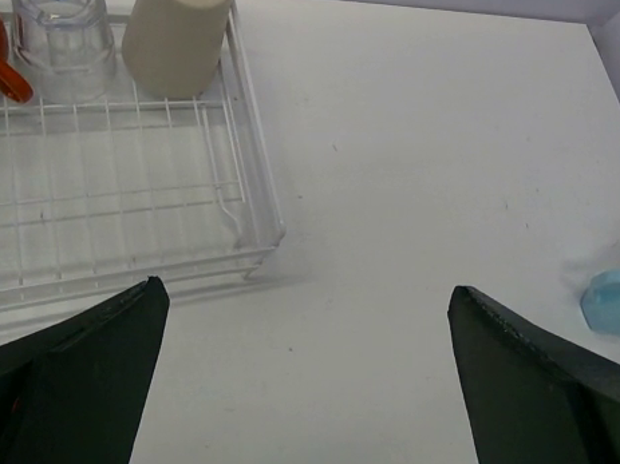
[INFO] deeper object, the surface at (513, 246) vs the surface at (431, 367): the surface at (513, 246)
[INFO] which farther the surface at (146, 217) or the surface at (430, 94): the surface at (430, 94)
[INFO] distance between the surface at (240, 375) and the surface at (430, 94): 41.9 centimeters
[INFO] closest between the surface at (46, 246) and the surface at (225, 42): the surface at (46, 246)
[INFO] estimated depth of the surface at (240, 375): 47.3 centimeters
